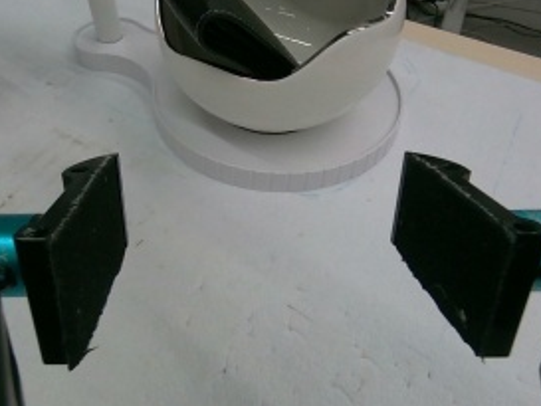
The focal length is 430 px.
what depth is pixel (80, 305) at Seen from the camera, pixel (80, 305) lies at a depth of 81 mm.
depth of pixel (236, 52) The distance from the camera to pixel (236, 52) is 193 mm.
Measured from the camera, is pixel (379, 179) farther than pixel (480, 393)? yes
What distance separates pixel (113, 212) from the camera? The range from the camera to pixel (113, 212) is 106 mm.
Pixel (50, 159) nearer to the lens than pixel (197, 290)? no
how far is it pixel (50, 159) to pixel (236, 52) Between pixel (50, 159) and pixel (236, 52), the distance is 143 mm.
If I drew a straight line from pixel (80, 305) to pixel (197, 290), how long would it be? The vector from pixel (80, 305) to pixel (197, 290) has a length of 128 mm.
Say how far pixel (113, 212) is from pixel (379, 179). The real-world distance between pixel (113, 212) and pixel (379, 179) is approximately 190 mm.
